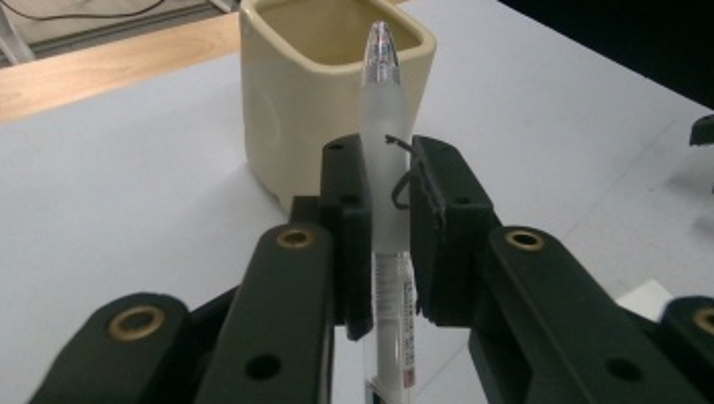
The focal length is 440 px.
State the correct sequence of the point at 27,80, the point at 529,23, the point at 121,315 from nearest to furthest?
the point at 121,315 < the point at 27,80 < the point at 529,23

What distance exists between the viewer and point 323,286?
68 millimetres

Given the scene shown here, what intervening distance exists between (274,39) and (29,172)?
18.1 centimetres

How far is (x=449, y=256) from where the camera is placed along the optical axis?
3.35 inches

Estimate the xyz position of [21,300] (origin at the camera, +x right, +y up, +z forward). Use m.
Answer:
(-0.162, -0.048, 0.210)

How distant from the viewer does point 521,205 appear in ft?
1.020

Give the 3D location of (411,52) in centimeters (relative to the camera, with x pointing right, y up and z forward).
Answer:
(2.6, 7.1, 21.3)

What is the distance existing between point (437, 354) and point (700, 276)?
0.654ft

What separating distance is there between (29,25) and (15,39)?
0.538 ft

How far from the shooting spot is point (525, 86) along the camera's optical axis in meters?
0.427

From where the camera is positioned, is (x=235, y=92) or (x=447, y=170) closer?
(x=447, y=170)

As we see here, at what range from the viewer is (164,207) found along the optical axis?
0.262 meters

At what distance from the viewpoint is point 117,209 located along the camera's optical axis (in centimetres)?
25.6

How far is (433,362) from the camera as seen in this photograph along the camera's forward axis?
22.1 cm

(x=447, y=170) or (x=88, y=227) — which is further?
(x=88, y=227)

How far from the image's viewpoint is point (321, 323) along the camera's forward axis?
6.1cm

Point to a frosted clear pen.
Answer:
(388, 176)

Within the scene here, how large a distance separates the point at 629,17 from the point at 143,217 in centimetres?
117.8
